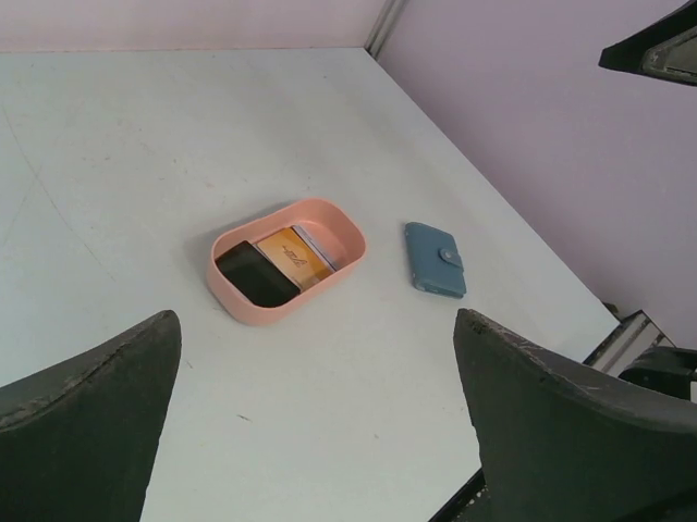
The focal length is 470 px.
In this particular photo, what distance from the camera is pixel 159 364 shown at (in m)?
0.125

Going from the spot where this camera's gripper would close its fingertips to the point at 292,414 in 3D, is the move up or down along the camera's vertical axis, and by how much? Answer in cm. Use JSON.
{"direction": "down", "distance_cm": 12.7}

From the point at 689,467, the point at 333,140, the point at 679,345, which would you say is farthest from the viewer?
the point at 679,345

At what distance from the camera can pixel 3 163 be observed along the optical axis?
459 millimetres

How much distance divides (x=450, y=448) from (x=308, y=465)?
161 mm

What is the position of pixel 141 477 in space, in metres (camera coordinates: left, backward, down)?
(0.052, -0.113, 0.054)

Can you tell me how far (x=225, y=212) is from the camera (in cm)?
54.7

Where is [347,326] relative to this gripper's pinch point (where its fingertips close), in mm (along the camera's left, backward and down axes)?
(-9, -376, 55)

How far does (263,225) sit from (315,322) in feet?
0.406

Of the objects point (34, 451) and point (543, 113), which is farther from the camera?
point (543, 113)

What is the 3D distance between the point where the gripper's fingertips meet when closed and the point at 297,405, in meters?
0.323

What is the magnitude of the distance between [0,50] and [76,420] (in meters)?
0.668

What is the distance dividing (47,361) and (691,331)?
880 millimetres

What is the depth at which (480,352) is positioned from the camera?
12.6cm

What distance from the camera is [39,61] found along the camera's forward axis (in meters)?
0.562

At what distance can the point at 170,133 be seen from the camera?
0.585 meters

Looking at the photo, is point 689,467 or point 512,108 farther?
point 512,108

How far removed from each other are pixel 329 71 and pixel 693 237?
0.638m

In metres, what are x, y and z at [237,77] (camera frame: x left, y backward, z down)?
(0.172, -0.714, -0.284)

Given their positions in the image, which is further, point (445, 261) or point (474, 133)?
point (474, 133)

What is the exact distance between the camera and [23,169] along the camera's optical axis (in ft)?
1.522

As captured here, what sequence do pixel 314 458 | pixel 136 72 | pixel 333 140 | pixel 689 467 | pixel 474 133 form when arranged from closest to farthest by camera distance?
pixel 689 467 → pixel 314 458 → pixel 136 72 → pixel 333 140 → pixel 474 133

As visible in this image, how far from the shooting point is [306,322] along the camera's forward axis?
1.660 feet

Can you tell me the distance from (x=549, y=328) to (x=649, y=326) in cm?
23.1

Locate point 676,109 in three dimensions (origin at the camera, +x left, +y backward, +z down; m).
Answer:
(-0.476, -0.704, -0.221)

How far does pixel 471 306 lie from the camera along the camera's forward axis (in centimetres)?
63.3

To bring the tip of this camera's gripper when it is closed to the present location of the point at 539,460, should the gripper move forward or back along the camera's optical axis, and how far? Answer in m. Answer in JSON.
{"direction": "back", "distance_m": 0.055}
